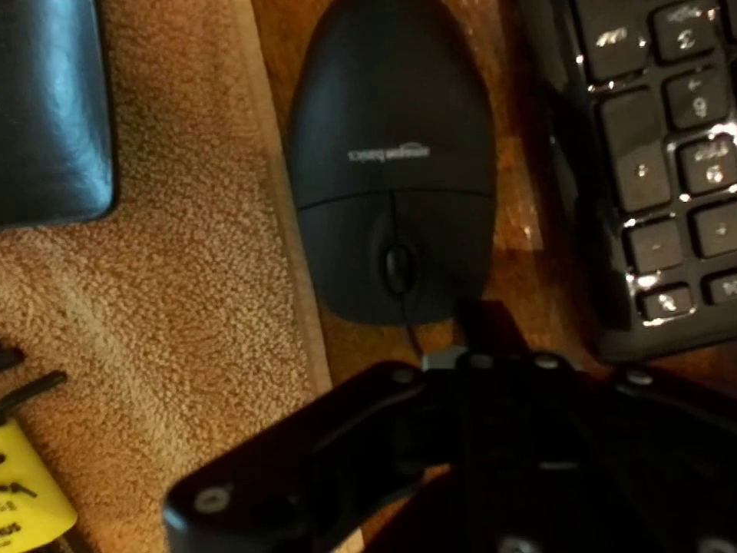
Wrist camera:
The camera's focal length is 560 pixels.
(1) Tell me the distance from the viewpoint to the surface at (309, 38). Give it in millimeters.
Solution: 176 mm.
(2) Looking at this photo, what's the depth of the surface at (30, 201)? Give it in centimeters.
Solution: 16.1 cm.
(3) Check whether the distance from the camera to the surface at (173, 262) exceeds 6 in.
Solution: Yes.
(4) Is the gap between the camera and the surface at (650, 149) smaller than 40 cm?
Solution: Yes.
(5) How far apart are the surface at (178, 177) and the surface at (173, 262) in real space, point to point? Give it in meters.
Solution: 0.029 m.
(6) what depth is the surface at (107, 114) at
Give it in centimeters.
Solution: 15.4 cm.
